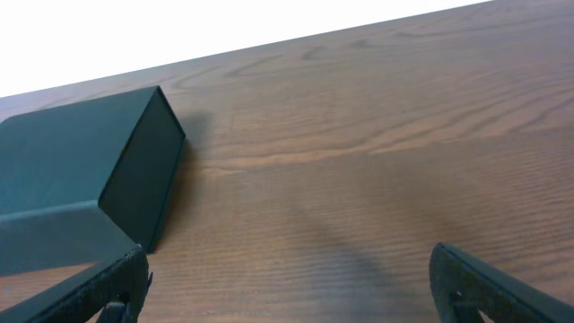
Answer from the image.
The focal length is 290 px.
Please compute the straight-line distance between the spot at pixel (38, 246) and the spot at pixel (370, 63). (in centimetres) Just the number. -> 46.2
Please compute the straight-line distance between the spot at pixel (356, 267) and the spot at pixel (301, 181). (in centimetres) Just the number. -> 10.6
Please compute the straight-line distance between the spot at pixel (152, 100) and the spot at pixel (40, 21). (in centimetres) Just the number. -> 45.6
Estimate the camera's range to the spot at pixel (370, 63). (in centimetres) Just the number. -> 45.1
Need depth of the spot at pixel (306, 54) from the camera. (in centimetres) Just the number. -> 51.3
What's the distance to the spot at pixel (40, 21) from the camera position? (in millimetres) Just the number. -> 566
